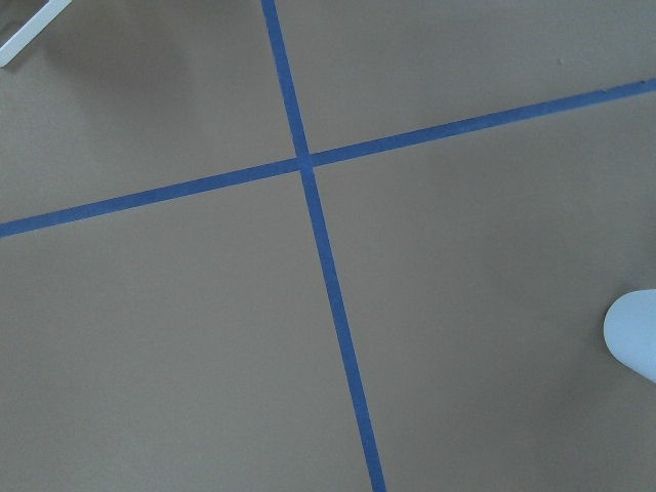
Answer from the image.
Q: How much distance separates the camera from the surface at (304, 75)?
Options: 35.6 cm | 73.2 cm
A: 35.6 cm
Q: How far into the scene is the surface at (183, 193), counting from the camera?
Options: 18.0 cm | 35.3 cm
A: 35.3 cm
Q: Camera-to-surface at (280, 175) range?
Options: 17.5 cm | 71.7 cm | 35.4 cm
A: 35.4 cm
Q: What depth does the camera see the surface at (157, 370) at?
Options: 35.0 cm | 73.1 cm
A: 35.0 cm
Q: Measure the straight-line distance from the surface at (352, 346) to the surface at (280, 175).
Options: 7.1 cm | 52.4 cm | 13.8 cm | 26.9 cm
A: 13.8 cm
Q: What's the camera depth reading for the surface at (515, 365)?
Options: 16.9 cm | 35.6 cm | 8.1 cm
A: 35.6 cm
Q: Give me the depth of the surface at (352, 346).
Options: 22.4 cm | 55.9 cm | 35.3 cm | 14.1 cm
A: 35.3 cm
